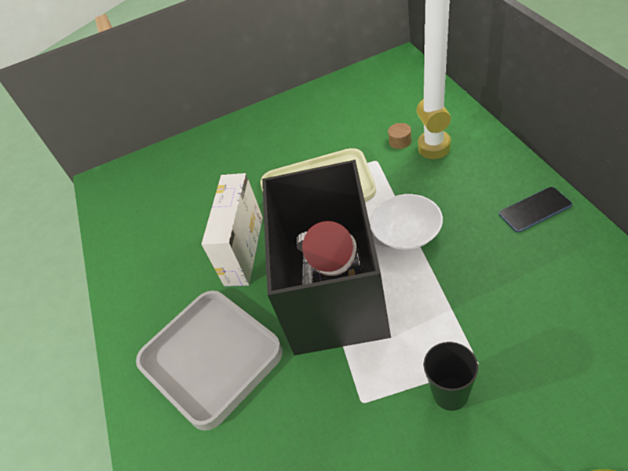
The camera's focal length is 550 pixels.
[request] Could you estimate how far the cylinder near 399,136 is from the camera (cm)?
[reply] 144
[request] The cup near 450,374 vs the bowl near 406,221: is the first one nearer the camera?
[reply] Yes.
[request] Report the depth value at the phone near 534,209. (in cm)
[reply] 124
[request] I need to know which is nearer the camera, pixel 429,443 or pixel 169,365.
[reply] pixel 429,443
